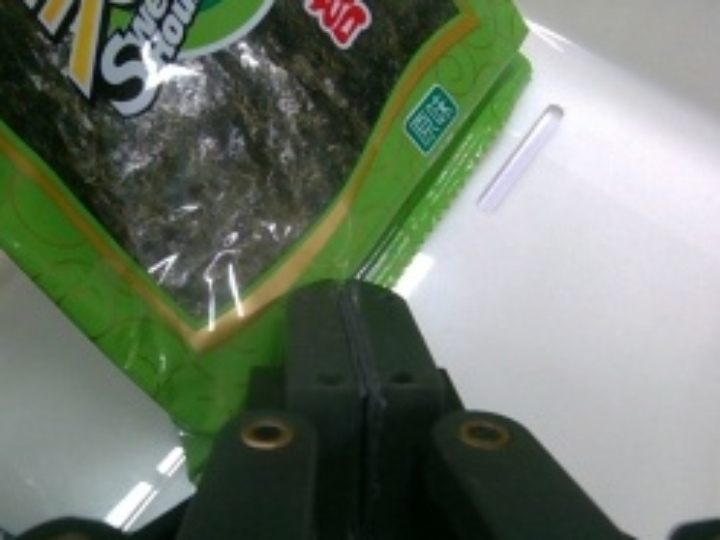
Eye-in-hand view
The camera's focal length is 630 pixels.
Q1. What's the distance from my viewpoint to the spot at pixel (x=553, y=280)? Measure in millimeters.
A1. 135 mm.

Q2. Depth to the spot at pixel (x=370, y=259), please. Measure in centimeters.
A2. 12.3 cm.

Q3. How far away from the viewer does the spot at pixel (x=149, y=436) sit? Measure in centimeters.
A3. 10.9 cm.

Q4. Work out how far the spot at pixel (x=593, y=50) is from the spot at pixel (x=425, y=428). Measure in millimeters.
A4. 120 mm.

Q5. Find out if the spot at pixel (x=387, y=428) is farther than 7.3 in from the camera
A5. No.

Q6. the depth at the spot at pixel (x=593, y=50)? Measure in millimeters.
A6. 161 mm.

